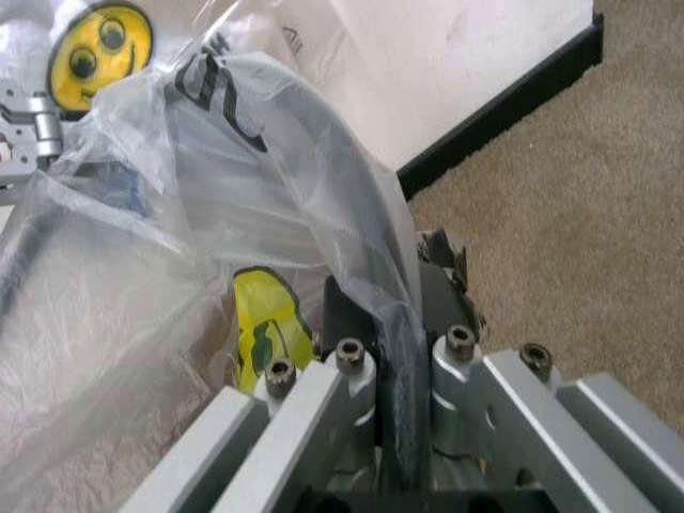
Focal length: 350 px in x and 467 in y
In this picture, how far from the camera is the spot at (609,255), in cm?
38.9 cm
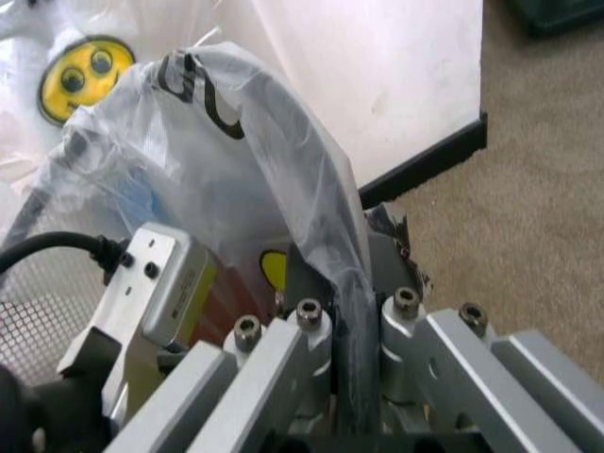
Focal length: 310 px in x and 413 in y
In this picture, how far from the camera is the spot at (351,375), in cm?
9.4 cm
